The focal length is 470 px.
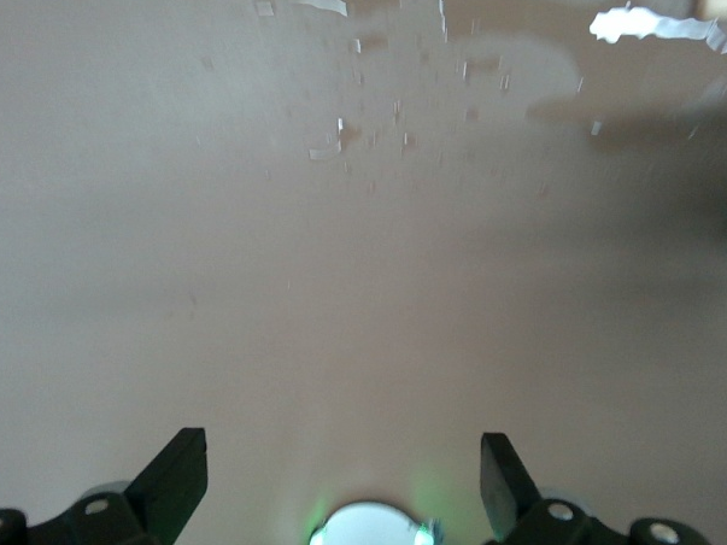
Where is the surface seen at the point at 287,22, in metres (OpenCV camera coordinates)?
(-0.077, -0.253, 0.477)

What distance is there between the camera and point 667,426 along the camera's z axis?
1.929 ft

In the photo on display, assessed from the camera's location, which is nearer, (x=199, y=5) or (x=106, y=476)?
(x=199, y=5)

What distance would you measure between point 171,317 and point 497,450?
0.558m

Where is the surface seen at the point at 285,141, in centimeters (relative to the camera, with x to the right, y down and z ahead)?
(-8.6, -14.4, 51.8)

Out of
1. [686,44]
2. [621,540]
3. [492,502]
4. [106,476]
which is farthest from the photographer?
[106,476]

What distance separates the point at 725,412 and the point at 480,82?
0.511 m

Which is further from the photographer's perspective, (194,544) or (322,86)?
(194,544)

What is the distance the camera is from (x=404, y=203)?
52.7 cm

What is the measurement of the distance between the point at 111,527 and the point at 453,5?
1.629ft

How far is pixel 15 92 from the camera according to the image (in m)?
0.530

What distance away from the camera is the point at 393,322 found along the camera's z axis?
1.900 ft

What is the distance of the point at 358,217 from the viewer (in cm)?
53.8

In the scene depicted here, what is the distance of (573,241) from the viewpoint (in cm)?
52.1

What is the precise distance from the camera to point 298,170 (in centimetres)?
52.8

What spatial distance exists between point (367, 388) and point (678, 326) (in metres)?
0.387

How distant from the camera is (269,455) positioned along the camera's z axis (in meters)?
0.674

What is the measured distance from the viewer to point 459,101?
1.590 feet

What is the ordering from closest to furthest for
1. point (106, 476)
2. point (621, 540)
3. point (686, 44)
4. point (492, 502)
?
point (621, 540) < point (492, 502) < point (686, 44) < point (106, 476)

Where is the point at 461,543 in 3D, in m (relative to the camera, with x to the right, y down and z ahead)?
(0.148, 0.412, 0.695)

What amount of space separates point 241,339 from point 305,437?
17.0cm

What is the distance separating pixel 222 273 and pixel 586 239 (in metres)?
0.431
